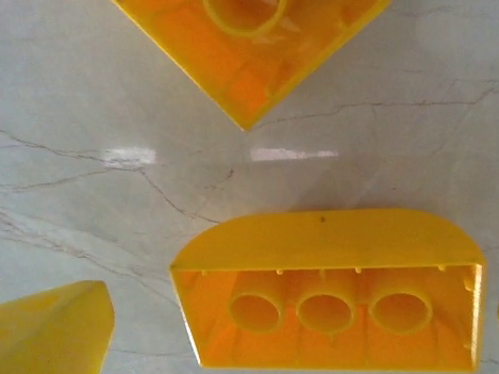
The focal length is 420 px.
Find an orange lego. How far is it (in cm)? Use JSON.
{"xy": [367, 290], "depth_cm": 9.2}
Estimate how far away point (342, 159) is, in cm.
9.6
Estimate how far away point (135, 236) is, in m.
0.11
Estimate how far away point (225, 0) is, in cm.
7.2
